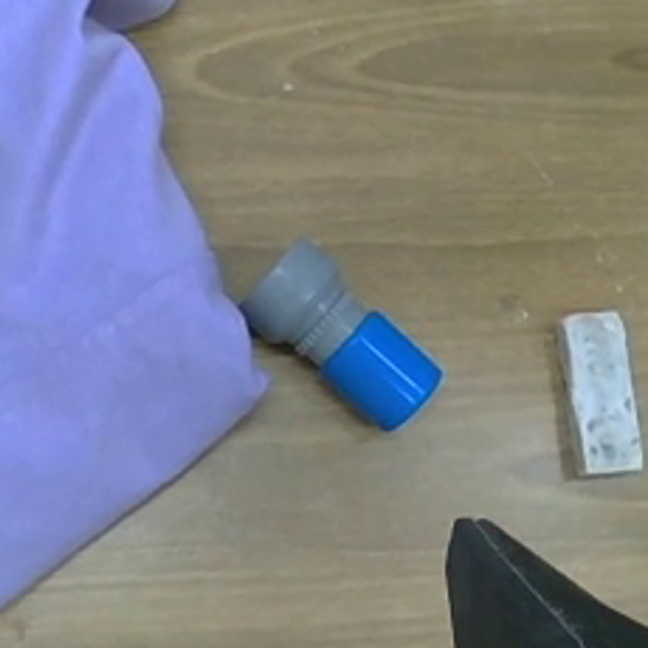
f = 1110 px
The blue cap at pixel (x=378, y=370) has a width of 30 millimeters.
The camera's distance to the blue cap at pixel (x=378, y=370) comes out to 344 millimeters.
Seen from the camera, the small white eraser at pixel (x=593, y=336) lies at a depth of 370 millimeters.
